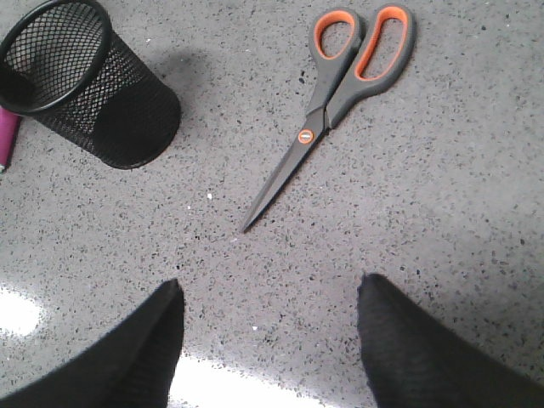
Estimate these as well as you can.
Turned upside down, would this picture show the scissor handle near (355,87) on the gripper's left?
yes
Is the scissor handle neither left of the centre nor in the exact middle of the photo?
yes
